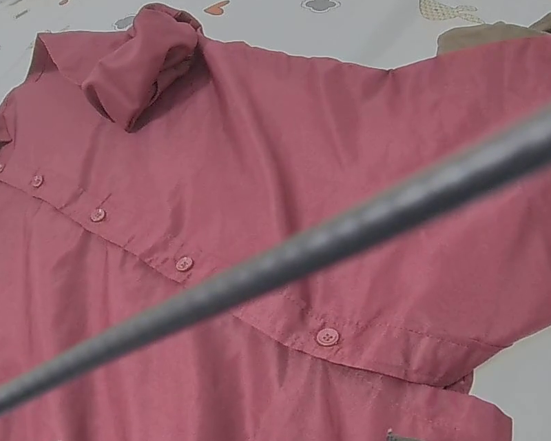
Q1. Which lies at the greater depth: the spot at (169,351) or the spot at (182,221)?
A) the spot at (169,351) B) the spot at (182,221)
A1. B) the spot at (182,221)

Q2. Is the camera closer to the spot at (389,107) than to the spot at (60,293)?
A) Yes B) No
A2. B) No

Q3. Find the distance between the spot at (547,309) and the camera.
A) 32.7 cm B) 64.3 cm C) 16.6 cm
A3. C) 16.6 cm

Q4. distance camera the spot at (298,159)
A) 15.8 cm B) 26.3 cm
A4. B) 26.3 cm

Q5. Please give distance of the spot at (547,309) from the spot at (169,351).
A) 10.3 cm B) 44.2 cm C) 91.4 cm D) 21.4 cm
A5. D) 21.4 cm

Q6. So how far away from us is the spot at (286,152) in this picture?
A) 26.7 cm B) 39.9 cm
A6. A) 26.7 cm

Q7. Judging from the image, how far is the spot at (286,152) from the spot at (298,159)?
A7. 1.1 cm

